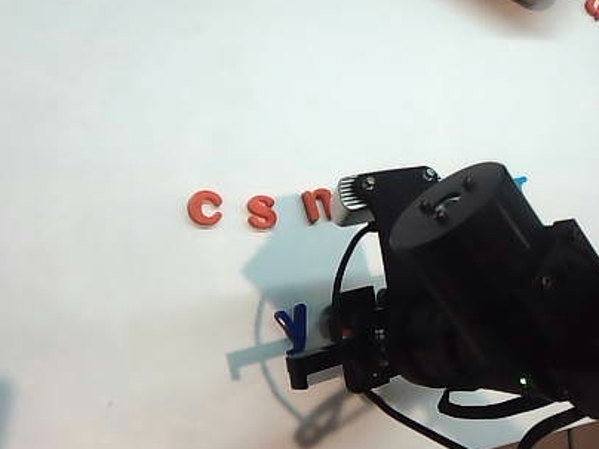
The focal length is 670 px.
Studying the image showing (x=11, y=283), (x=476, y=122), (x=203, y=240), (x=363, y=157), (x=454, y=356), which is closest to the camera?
(x=454, y=356)

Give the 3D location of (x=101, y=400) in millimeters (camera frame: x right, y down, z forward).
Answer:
(-116, 105, 416)

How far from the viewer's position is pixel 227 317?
456 mm

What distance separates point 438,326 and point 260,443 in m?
0.167

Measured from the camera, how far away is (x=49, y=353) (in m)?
0.413

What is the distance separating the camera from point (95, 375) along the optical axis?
419 mm

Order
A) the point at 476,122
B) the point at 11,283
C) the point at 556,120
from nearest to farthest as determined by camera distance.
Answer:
the point at 11,283 → the point at 476,122 → the point at 556,120

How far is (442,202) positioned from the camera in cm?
29.1

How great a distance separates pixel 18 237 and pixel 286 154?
185mm

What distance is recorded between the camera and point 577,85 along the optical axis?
642 mm

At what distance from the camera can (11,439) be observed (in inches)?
15.57

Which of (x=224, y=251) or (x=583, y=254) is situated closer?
(x=583, y=254)

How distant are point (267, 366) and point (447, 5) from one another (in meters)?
0.364

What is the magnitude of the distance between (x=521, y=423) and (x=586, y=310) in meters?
0.282

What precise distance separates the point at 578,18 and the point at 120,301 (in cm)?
52.8

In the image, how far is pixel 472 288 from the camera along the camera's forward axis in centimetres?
26.9

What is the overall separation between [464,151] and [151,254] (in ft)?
0.909

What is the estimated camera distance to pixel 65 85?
18.03 inches

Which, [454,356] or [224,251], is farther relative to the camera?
[224,251]

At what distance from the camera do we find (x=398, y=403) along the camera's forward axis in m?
0.485

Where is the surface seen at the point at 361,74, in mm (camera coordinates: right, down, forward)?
(50, -122, 547)

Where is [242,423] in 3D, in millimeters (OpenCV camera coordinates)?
(-36, 129, 442)

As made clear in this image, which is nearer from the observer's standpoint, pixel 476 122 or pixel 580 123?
pixel 476 122
